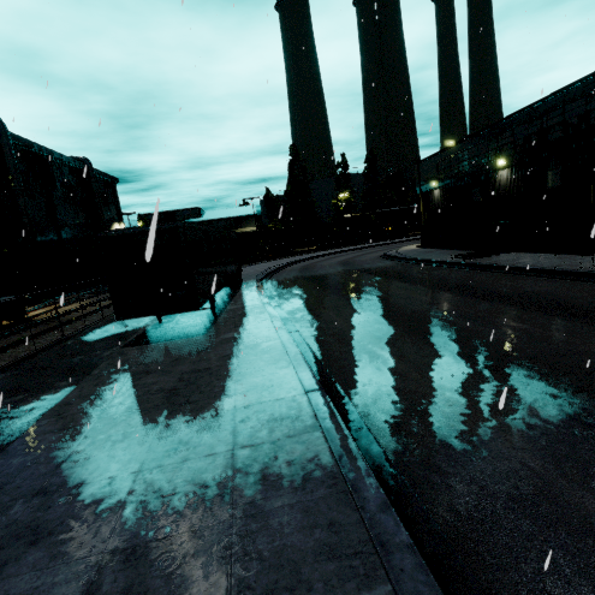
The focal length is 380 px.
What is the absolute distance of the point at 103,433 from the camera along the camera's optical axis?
21.6ft

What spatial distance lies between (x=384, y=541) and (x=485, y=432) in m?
2.67

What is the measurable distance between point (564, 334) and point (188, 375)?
844 centimetres

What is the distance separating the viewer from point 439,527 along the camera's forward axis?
3.70 metres

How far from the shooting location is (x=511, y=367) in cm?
723

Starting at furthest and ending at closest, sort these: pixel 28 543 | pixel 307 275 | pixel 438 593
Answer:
pixel 307 275, pixel 28 543, pixel 438 593

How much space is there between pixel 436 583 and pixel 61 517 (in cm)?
411

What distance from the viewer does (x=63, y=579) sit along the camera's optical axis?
360 cm

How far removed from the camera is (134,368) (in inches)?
401

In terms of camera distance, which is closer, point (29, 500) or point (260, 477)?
point (260, 477)

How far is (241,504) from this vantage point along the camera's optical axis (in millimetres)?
4214

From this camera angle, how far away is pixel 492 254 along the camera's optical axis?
22597mm

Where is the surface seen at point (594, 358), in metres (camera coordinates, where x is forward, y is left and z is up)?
(7.02, -5.65, -1.18)

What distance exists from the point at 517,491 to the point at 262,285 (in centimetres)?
2310

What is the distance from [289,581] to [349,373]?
5.27 m

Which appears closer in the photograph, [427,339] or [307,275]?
[427,339]

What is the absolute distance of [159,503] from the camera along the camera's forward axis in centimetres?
448

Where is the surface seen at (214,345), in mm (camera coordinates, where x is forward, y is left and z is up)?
(11290, 2385, -1413)

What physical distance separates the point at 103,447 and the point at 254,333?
248 inches

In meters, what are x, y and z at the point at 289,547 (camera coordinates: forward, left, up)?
(3.51, 0.07, -2.30)

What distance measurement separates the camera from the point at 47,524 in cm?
443

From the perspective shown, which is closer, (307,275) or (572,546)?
(572,546)

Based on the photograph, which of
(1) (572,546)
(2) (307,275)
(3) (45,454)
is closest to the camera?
(1) (572,546)
